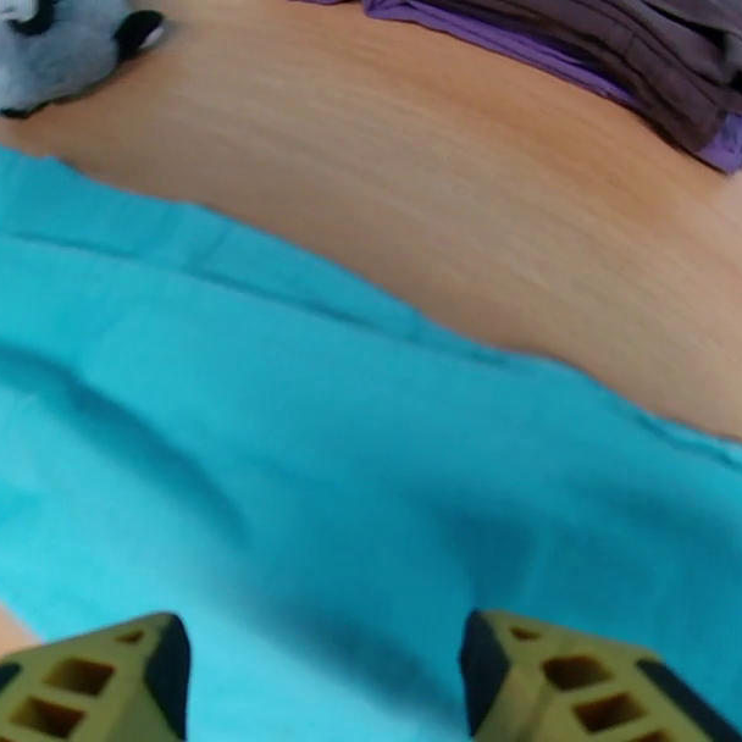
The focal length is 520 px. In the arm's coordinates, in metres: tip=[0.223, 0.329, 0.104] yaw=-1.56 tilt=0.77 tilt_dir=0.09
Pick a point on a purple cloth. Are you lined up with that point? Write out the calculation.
Purple cloth: at (726, 153)
Spot straight below the gripper: (354, 590)
Gap right in the image: about 0.215 m
Gap up in the image: about 0.195 m
Image right, in the arm's axes = (cos(yaw), sin(yaw)) = (cos(-1.56), sin(-1.56)) = (0.011, -1.000)
Image up, in the arm's axes = (-sin(yaw), cos(yaw)) = (1.000, 0.011)
Move = gap right * image right + gap up * image up = 0.215 * (0.011, -1.000) + 0.195 * (1.000, 0.011) = (0.197, -0.213) m
Goal = tip + move = (0.223, 0.329) + (0.197, -0.213) = (0.420, 0.116) m
Length of the move = sqrt(0.197^2 + (-0.213)^2) = 0.290 m
Lined up (within 0.02 m)? 0.290 >= 0.02, so no
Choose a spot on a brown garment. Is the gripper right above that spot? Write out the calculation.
Brown garment: at (692, 60)
Spot straight below the gripper: (354, 590)
Gap right in the image: about 0.162 m
Gap up in the image: about 0.198 m
Image right, in the arm's axes = (cos(yaw), sin(yaw)) = (cos(-1.56), sin(-1.56)) = (0.011, -1.000)
Image up, in the arm's axes = (-sin(yaw), cos(yaw)) = (1.000, 0.011)
Move = gap right * image right + gap up * image up = 0.162 * (0.011, -1.000) + 0.198 * (1.000, 0.011) = (0.200, -0.160) m
Goal = tip + move = (0.223, 0.329) + (0.200, -0.160) = (0.423, 0.169) m
Length of the move = sqrt(0.200^2 + (-0.160)^2) = 0.256 m
Lined up (within 0.02 m)? 0.256 >= 0.02, so no
